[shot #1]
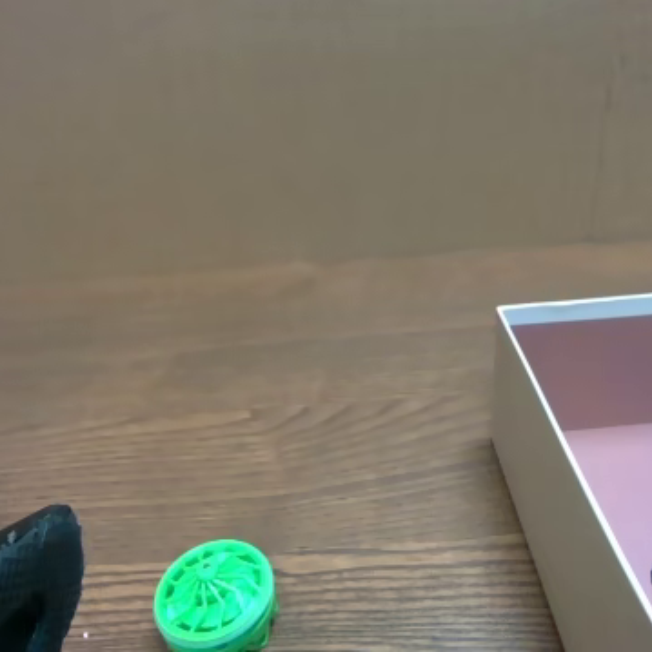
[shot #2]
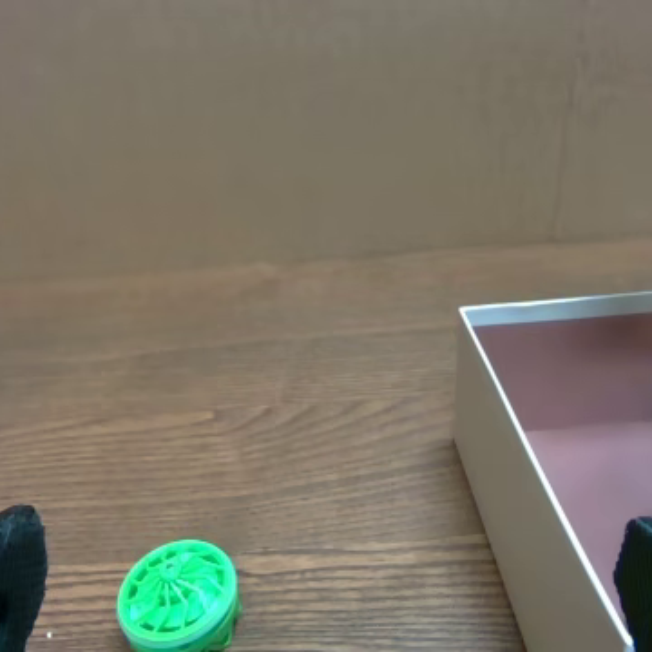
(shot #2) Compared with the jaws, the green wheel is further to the left in the image.
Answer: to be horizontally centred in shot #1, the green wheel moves right.
